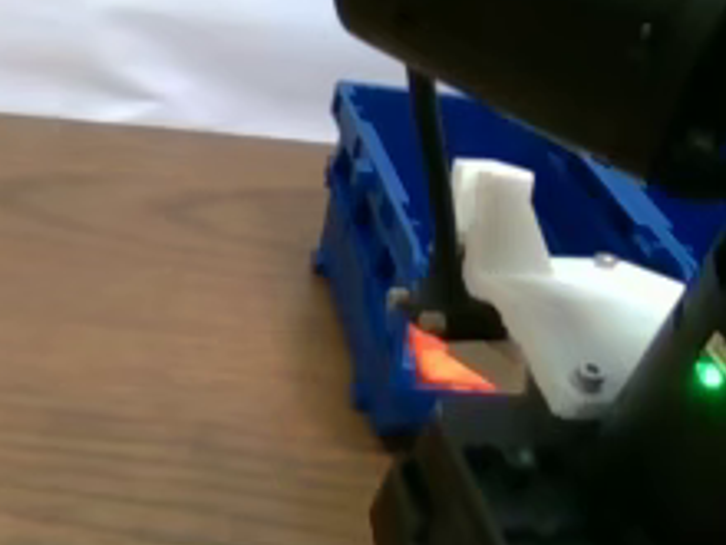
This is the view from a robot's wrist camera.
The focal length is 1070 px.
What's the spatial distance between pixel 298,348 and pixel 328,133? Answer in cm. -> 23.0
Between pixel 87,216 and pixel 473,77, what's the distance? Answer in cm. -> 37.2
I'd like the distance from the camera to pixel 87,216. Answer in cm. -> 51.0
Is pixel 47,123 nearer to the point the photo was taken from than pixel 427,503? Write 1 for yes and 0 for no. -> 0
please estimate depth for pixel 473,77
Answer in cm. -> 17.0
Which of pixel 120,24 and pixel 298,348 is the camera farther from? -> pixel 120,24
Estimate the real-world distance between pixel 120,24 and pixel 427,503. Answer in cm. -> 45.2
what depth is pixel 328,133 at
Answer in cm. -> 65.1
